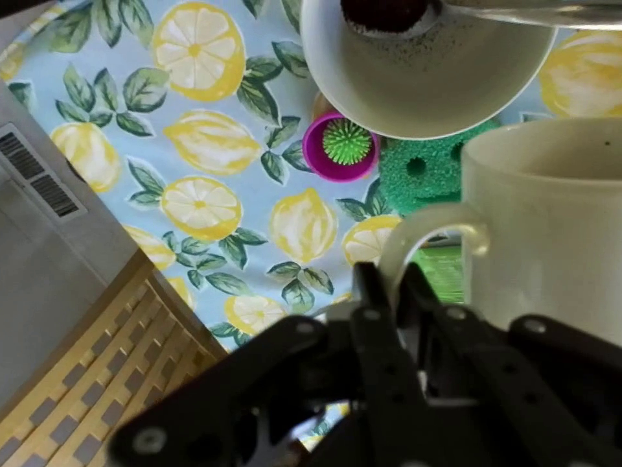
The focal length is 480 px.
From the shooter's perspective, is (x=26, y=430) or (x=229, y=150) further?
(x=26, y=430)

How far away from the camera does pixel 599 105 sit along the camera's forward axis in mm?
359

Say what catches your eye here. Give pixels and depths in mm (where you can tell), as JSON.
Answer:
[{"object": "purple cup", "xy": [313, 152], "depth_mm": 382}, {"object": "white bowl", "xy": [439, 84], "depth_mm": 330}, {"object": "green sponge", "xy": [414, 172], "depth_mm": 369}, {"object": "green spiky ball", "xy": [346, 141], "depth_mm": 364}, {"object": "spoon", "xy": [588, 13]}]

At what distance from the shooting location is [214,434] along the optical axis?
8.6 centimetres

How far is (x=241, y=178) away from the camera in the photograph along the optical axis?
44.1 centimetres

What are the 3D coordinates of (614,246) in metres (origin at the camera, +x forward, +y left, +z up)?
(0.130, -0.082, -0.003)

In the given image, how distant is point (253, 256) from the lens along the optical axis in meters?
0.499

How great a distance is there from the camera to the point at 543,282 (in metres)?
0.145

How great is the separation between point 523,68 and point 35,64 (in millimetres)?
382

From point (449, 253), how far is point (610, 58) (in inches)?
7.56

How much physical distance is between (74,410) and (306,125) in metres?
0.661

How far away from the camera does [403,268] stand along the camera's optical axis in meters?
0.151

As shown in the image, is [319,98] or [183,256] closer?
[319,98]

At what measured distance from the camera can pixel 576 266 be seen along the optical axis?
5.39 inches

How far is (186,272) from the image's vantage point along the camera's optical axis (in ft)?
1.733

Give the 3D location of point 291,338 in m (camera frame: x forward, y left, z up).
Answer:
(0.113, 0.005, -0.025)

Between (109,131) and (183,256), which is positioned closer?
(109,131)

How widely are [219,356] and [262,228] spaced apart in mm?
745
